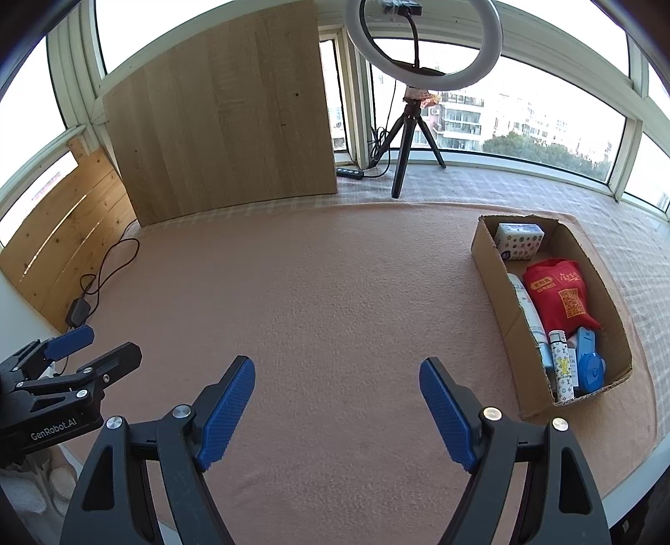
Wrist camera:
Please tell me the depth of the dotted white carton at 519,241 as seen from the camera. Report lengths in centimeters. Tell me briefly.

About 28.8 centimetres.

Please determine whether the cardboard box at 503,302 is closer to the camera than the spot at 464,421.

no

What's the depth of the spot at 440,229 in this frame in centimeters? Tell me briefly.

The spot at 440,229 sits about 38.8 centimetres away.

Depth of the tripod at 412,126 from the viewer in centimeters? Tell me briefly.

Around 41.2 centimetres.

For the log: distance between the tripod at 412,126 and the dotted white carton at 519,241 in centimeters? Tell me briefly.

~28.1 centimetres

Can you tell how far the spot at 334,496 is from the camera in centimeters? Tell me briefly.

I'd estimate 17.0 centimetres.

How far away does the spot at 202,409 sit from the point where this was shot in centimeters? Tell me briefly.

Around 6.9 centimetres.

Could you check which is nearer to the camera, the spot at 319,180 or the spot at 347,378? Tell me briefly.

The spot at 347,378 is closer to the camera.

